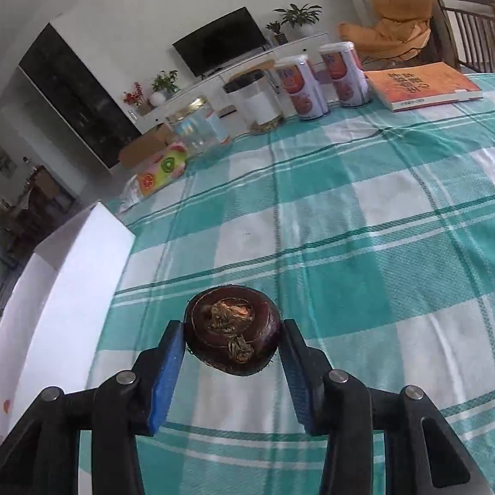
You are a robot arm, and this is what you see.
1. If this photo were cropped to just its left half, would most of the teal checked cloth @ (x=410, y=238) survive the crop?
no
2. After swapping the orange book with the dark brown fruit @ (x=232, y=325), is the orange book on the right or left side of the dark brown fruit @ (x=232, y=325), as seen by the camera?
left
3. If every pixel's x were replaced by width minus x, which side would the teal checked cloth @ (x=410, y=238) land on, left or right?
left
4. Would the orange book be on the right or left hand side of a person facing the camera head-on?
left
